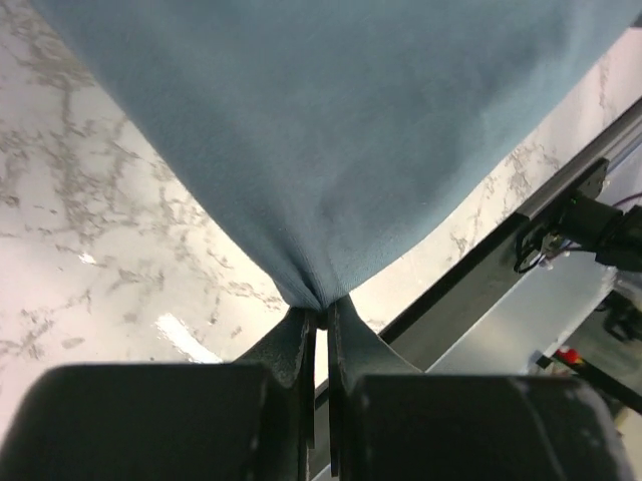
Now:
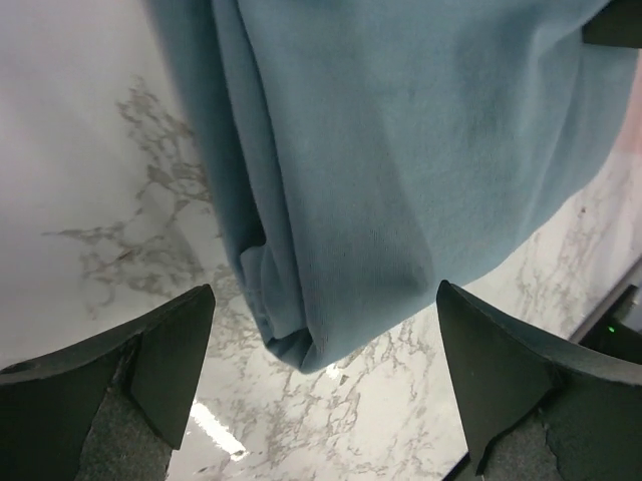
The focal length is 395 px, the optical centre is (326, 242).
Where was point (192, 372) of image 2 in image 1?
on the gripper
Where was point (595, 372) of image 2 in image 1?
on the gripper
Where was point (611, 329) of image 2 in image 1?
[573, 200]
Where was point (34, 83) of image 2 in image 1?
out of view
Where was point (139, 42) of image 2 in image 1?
out of view
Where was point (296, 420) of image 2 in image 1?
[103, 178]
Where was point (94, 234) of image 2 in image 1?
out of view
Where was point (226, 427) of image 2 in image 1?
out of view
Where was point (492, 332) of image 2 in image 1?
on the gripper
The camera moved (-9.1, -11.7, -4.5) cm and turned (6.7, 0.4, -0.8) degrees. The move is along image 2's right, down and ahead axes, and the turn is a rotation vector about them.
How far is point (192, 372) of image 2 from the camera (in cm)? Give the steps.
Match in image 1: it moves with the camera, so can't triangulate
Depth by eye ≈ 12.5 cm
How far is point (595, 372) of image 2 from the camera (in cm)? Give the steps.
Match in image 1: it moves with the camera, so can't triangulate
Depth by eye ≈ 7.0 cm
